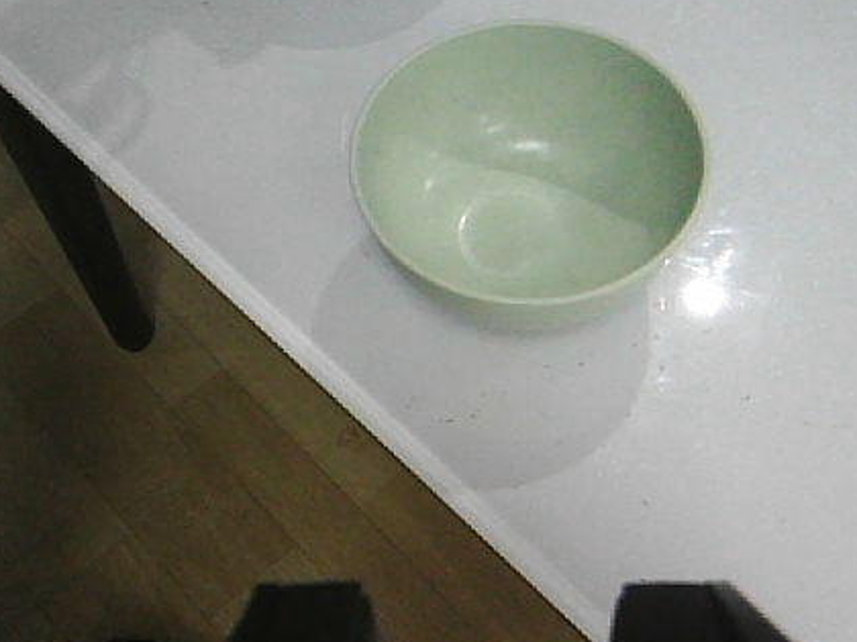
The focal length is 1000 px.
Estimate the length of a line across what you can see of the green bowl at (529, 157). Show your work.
True span ≈ 12.8 cm
Edges: (354, 150), (699, 177)
Span in pixels = √((699 − 354)² + (177 − 150)²) = 346 px
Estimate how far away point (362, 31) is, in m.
0.483
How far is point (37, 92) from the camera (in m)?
0.470
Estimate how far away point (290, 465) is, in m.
1.160
